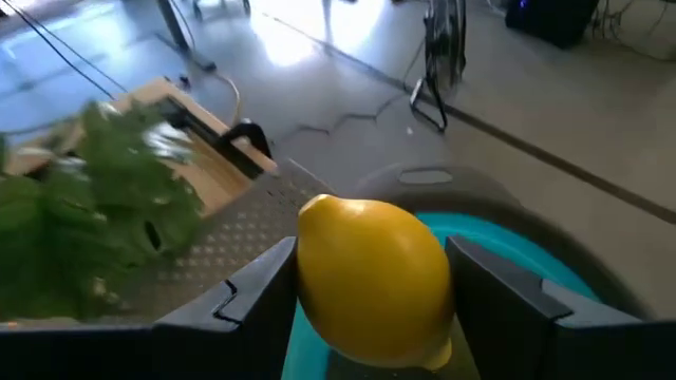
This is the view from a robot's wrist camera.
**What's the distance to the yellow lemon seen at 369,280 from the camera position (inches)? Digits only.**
3.2

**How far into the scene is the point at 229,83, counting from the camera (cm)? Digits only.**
214.0

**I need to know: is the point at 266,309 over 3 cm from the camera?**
Yes

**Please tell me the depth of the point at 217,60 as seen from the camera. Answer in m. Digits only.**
2.326

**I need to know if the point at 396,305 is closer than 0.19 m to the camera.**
Yes

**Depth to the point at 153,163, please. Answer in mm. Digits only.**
273

